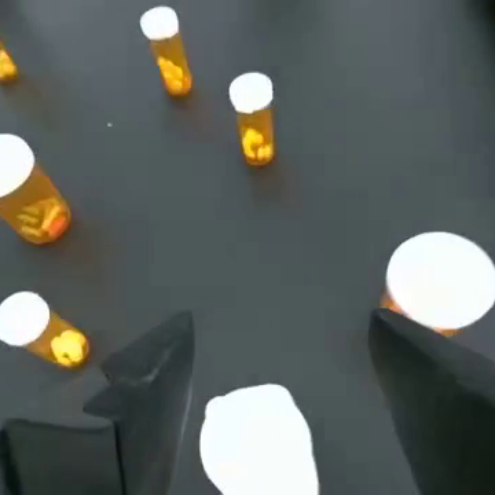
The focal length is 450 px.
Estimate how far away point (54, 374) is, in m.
0.269
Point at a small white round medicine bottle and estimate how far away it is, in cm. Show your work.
Pixel: (257, 439)
Opposite edges: (200, 439), (311, 439)
Span in the image = 311 - 200 = 111 px
Real span ≈ 4.1 cm
Depth = focal length · real span / span in the image = 450 · 4.1 / 111 = 16.6 cm
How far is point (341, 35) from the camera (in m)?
0.376
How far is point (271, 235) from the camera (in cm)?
29.5
